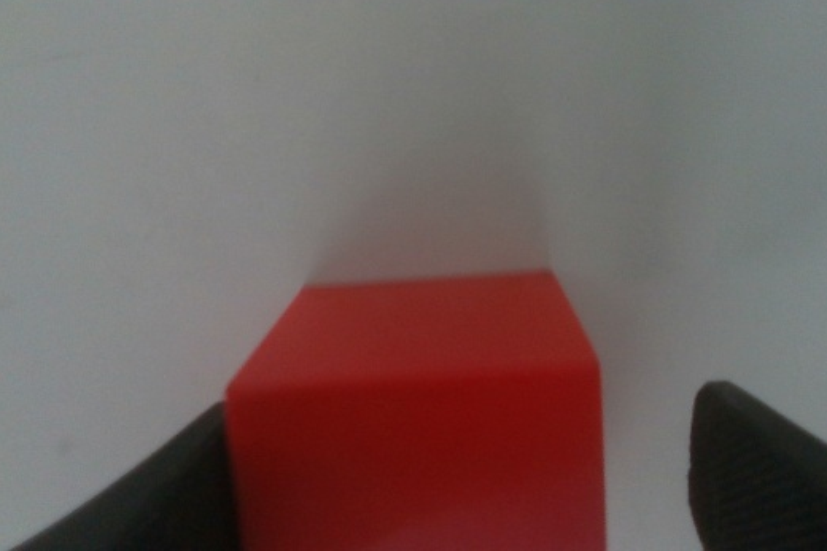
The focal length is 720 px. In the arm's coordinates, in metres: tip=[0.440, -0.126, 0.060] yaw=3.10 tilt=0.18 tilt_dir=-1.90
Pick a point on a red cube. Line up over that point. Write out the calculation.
Red cube: pixel (417, 408)
Going straight down, the gripper lands at: (480, 452)
Gap right in the picture ≈ -0.010 m
Gap up in the picture ≈ 0.015 m
Picture right, in the arm's axes = (cos(yaw), sin(yaw)) = (cos(3.10), sin(3.10)) = (-0.999, 0.042)
Picture up, in the arm's axes = (-sin(yaw), cos(yaw)) = (-0.042, -0.999)
Move = gap right × picture right + gap up × picture up = -0.010 × (-0.999, 0.042) + 0.015 × (-0.042, -0.999) = (0.009, -0.015) m
Goal = tip + move = (0.440, -0.126) + (0.009, -0.015) = (0.449, -0.141) m
Distance to move = √(0.009² + (-0.015)²) = 0.017 m
Lined up before moving (within 0.02 m)? 0.017 < 0.02, so yes
